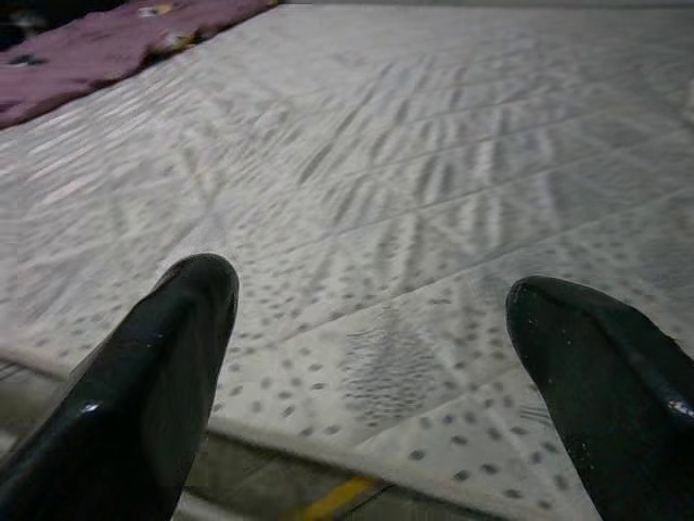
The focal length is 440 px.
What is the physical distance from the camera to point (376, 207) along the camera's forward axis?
0.468 metres

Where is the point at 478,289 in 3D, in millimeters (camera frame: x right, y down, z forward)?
(108, 24, 369)

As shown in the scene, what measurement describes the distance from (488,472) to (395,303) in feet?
0.470

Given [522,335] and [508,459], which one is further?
[508,459]

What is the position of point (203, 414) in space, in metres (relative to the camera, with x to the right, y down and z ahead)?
(-0.028, 0.029, 0.084)

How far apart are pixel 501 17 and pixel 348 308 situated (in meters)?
1.076

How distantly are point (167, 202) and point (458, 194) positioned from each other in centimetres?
32.5

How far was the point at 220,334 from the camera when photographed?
0.093m

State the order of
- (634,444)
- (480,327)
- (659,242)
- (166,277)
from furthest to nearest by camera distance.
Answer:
(659,242) → (480,327) → (166,277) → (634,444)

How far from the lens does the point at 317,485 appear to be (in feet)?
0.879

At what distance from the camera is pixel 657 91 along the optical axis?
704 mm

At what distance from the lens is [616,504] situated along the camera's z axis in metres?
0.067

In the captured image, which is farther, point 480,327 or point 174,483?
point 480,327

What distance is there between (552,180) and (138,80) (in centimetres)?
77.9

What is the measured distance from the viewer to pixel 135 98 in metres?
0.782

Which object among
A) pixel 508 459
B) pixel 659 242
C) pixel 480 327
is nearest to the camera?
pixel 508 459

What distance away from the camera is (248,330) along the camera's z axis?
13.53 inches

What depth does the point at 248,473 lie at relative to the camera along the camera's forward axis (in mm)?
280

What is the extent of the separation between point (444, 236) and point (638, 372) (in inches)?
14.60

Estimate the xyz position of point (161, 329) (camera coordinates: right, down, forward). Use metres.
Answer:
(-0.029, 0.011, 0.067)

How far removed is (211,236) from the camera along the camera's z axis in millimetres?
443

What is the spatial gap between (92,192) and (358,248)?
0.343 metres

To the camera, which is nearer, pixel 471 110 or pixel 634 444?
pixel 634 444
